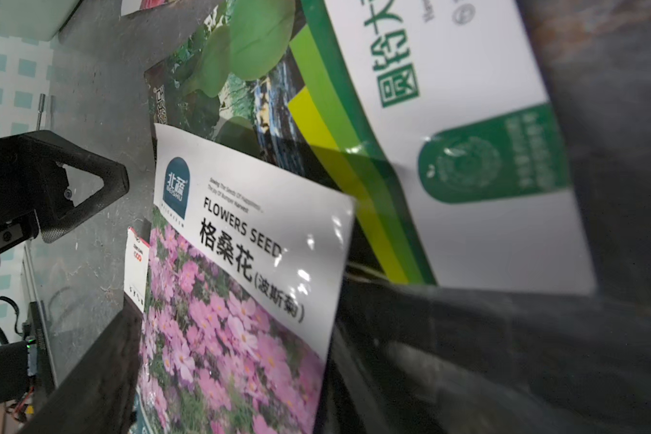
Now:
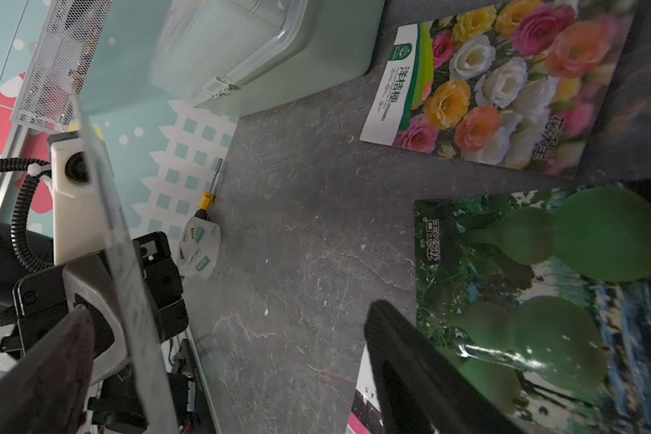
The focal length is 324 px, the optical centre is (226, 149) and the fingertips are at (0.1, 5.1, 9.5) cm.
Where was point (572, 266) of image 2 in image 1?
[240, 76]
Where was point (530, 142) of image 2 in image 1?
out of view
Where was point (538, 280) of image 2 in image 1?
[222, 108]
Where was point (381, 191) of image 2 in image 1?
[137, 68]
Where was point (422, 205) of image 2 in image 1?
[149, 76]
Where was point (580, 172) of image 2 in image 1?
out of view
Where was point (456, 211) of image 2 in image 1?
[173, 67]
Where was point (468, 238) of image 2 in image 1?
[183, 92]
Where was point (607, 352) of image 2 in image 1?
[263, 157]
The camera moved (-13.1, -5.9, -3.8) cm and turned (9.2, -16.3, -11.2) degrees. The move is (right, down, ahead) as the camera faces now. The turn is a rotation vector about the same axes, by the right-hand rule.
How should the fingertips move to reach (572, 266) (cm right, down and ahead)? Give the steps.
In image 1: (240, 76)
Lens distortion: small
Corrected for the turn = (240, 76) rotated by (-9.2, 16.3, 11.2) degrees = (344, 140)
Disparity in x = 344 − 572 = -228 px
Pixels from centre = 344 − 226 = 118 px
Depth = (focal length × move right − pixels from centre × move ahead) / disparity = (324 × (-13.1) − 118 × (-3.8)) / (-228) = (-4244.4 − (-448.4)) / (-228) = -3796 / (-228) = 16.6 cm
Right of the camera ≈ 17.7 cm
Down from the camera ≈ 5.6 cm
Offset = (right, down, depth) − fingertips = (17.7, 5.6, 16.6) − (0.1, 5.1, 9.5) = (17.6, 0.5, 7.1) cm
Between the fingers? no
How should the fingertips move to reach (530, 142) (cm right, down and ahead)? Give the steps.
In image 1: out of view, so can't triangulate
Depth ≈ 20.4 cm
Right of the camera = (x − centre x) × depth / focal length = (530 − 226) × 20.4 / 324 = 19.1 cm
Down from the camera = (y − centre y) × depth / focal length = (142 − 149) × 20.4 / 324 = -0.4 cm
Offset = (right, down, depth) − fingertips = (19.1, -0.4, 20.4) − (0.1, 5.1, 9.5) = (19.0, -5.5, 10.9) cm
Between the fingers? no
